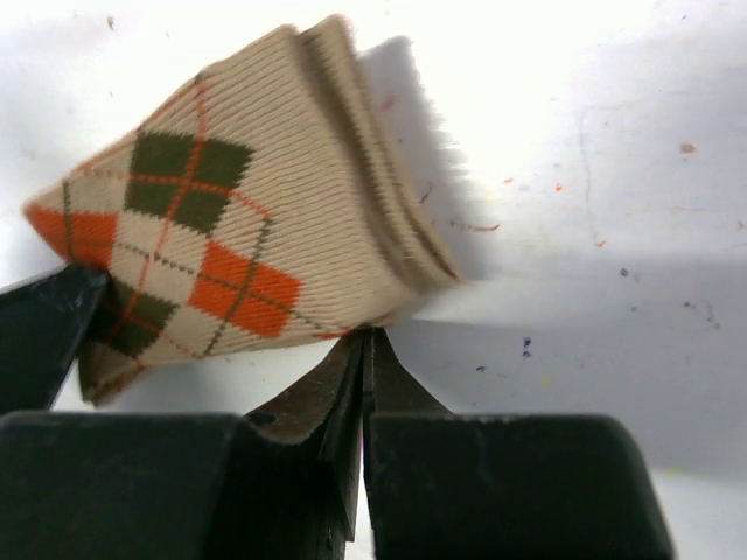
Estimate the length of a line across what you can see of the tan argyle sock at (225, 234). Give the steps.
True size: about 7.7 cm
Endpoints: (165, 103), (276, 345)
Size in the image = sqrt((276 - 165)^2 + (345 - 103)^2) = 266 px
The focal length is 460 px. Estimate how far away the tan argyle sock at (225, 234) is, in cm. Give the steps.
Distance = focal length * true size / size in the image = 460 * 7.7 / 266 = 13.3 cm
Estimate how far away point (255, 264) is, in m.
0.136
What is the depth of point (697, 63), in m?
0.096
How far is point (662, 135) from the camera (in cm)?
10.3
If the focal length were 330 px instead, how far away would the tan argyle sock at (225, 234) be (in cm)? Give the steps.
Distance = focal length * true size / size in the image = 330 * 7.7 / 266 = 9.6 cm
